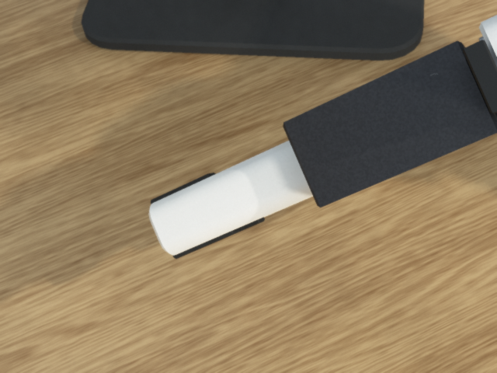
> Does the camera see the surface at (40, 153) at a greater distance than the surface at (192, 207)? (Y/N)
Y
> What is the direct line distance between the surface at (33, 306) and the surface at (476, 27)?
0.312 meters
> Give me the depth of the surface at (476, 27).
0.498 meters
> Say whether the surface at (165, 147) sits closer to the lens than the surface at (237, 228) does. (Y/N)
N
> Of the surface at (33, 306) and the surface at (479, 43), which one is farther from the camera?
The surface at (33, 306)
> Find the distance between the surface at (237, 228) and the surface at (479, 43).
0.109 meters
> Straight-line distance, the surface at (165, 147) to the surface at (192, 207)?
0.188 meters
